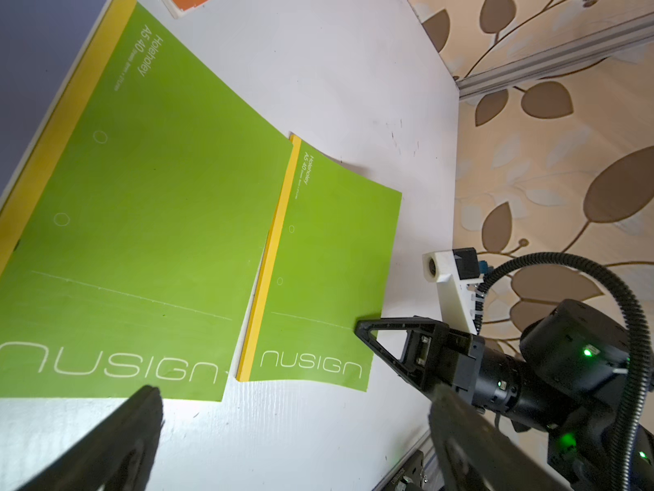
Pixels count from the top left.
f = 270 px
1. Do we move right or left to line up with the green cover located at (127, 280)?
Left.
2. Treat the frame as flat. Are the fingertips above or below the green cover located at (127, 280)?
Below.
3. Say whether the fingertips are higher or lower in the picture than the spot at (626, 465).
Higher.
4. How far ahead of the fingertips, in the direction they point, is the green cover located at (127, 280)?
7.7 cm.
